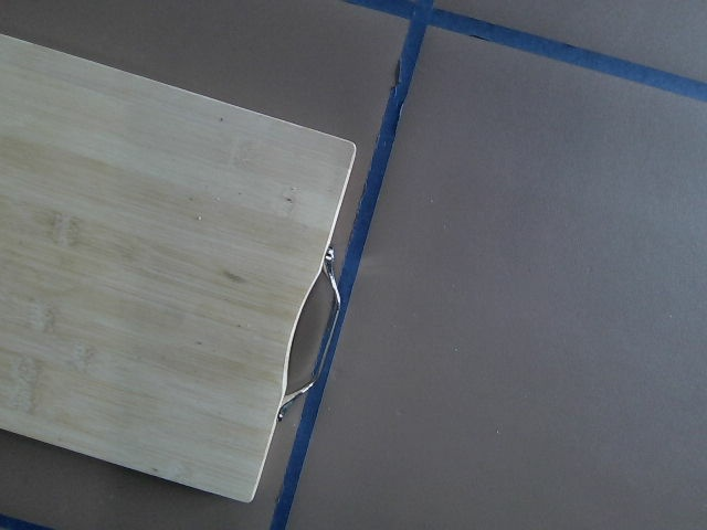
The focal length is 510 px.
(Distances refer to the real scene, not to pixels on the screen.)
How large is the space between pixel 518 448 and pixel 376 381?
0.105 meters

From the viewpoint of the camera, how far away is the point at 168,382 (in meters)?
0.321

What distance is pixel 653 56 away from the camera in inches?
12.10

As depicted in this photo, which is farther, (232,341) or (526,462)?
(526,462)

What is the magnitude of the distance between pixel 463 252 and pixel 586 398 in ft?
0.415

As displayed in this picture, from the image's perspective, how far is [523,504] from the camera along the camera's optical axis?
344mm

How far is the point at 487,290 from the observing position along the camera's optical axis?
1.070 ft

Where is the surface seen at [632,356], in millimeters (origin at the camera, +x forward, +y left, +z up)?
(330, -180, -60)

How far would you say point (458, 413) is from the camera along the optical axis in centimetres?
33.6

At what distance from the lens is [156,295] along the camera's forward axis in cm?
31.5

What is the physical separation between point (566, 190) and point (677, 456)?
0.194 meters

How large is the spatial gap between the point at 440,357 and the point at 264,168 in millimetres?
163

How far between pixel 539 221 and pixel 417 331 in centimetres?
10.4

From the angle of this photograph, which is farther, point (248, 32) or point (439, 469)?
point (439, 469)

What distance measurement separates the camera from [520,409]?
1.101ft

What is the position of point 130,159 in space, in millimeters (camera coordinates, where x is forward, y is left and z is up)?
(307, 134, 62)

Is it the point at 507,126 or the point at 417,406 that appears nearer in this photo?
the point at 507,126

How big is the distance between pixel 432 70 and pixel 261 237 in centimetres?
14.6

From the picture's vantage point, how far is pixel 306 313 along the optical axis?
0.327 m

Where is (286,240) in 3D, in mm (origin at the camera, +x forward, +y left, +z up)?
(311, 41, 14)

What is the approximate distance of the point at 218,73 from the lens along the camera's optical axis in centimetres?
31.1
